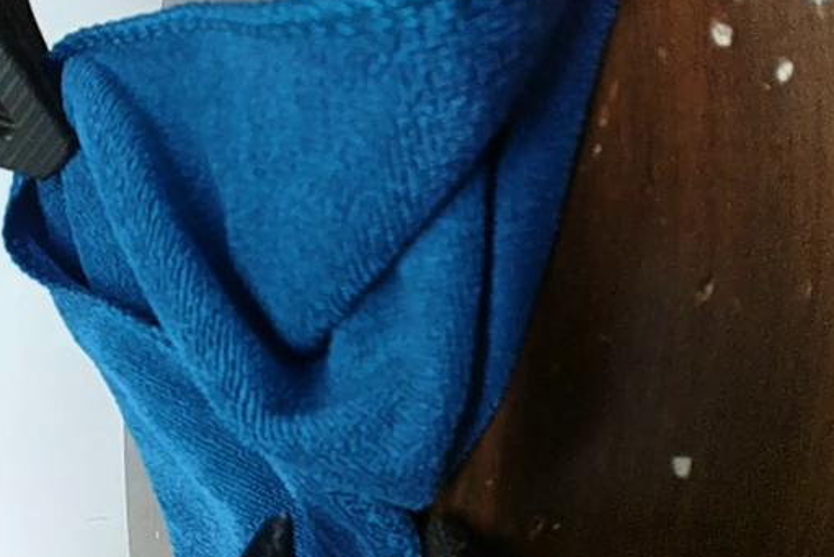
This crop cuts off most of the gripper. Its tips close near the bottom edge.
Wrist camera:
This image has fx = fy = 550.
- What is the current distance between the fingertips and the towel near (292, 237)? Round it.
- 0.06 m
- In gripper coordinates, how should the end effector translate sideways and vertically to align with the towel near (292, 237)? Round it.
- 0.01 m left, 0.06 m up
